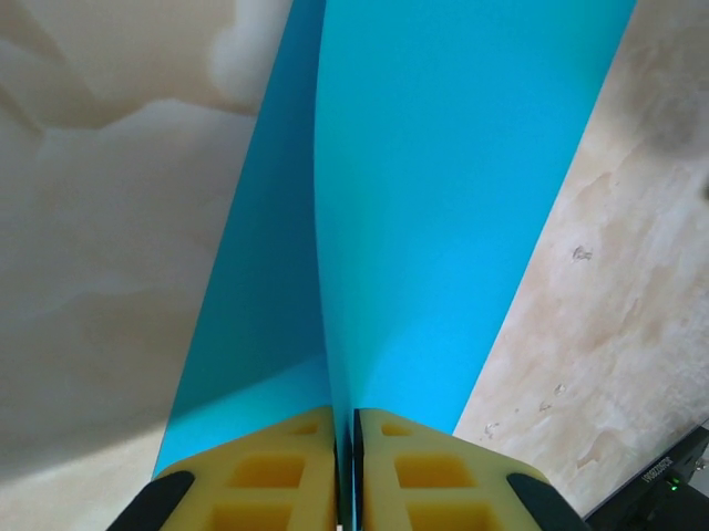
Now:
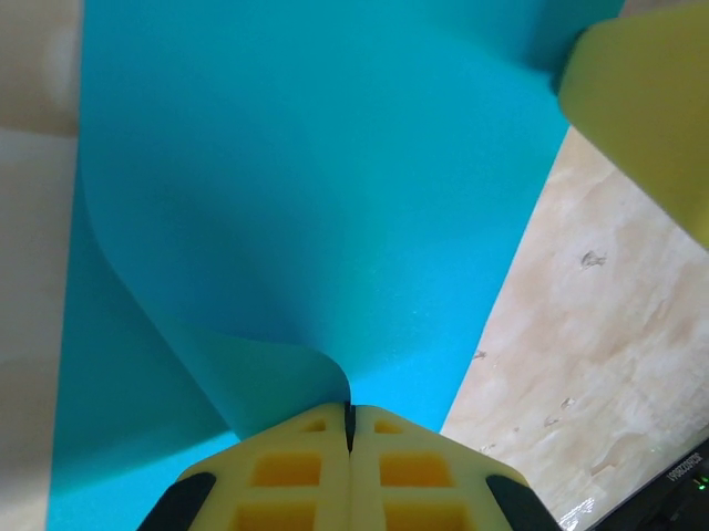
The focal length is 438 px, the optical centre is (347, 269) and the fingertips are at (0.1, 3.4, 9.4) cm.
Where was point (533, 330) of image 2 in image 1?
[533, 313]
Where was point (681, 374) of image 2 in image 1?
[654, 372]
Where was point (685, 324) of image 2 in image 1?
[655, 324]
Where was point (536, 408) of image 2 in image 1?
[534, 391]
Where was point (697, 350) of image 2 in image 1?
[666, 350]
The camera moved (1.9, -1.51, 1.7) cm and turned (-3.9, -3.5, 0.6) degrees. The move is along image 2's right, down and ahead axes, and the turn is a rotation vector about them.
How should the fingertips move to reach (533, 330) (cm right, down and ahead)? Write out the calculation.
Same point in image 1: (533, 313)
Lens distortion: small
With the camera's turn undone = (533, 313) rotated by (3.9, 3.5, -0.6) degrees = (565, 282)
Disparity in y = 282 − 330 = -48 px
Pixels from centre = 282 − 269 = 13 px
Depth = (focal length × move down − pixels from centre × move ahead) ÷ disparity = (438 × (-1.51) − 13 × 1.7) ÷ (-48) = (-661.38 − 22.1) ÷ (-48) = -683.48 ÷ (-48) = 14.2 cm
Right of the camera = (x − centre x) × depth ÷ focal length = (533 − 347) × 14.2 ÷ 438 = 6.0 cm
Down from the camera = (y − centre y) × depth ÷ focal length = (330 − 269) × 14.2 ÷ 438 = 2.0 cm
From the fingertips = (right, down, depth) − fingertips = (6.0, 2.0, 14.2) − (0.1, 3.4, 9.4) = (5.9, -1.4, 4.8) cm
Between the fingers? no
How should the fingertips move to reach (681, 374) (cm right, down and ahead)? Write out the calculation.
Same point in image 1: (654, 372)
Lens distortion: small
With the camera's turn undone = (654, 372) rotated by (3.9, 3.5, -0.6) degrees = (692, 342)
Disparity in y = 342 − 374 = -32 px
Pixels from centre = 342 − 269 = 73 px
Depth = (focal length × move down − pixels from centre × move ahead) ÷ disparity = (438 × (-1.51) − 73 × 1.7) ÷ (-32) = (-661.38 − 124.1) ÷ (-32) = -785.48 ÷ (-32) = 24.5 cm
Right of the camera ≈ 19.0 cm
Down from the camera ≈ 6.0 cm
From the fingertips = (right, down, depth) − fingertips = (19.0, 6.0, 24.5) − (0.1, 3.4, 9.4) = (18.9, 2.6, 15.1) cm
Between the fingers? no
